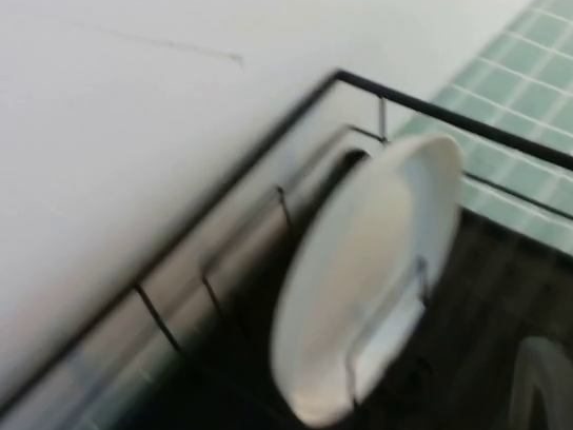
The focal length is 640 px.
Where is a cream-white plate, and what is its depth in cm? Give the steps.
Pixel: (392, 216)
Opposite edges: (298, 416), (428, 135)
Apparent size = √((428 - 298)² + (416 - 135)²) = 310 px
Real size ≈ 18.0 cm
Distance from the camera = focal length · real size / apparent size = 640 · 18.0 / 310 = 37.2 cm
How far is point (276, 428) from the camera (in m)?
0.45
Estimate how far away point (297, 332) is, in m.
0.33
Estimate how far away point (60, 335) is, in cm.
39.4
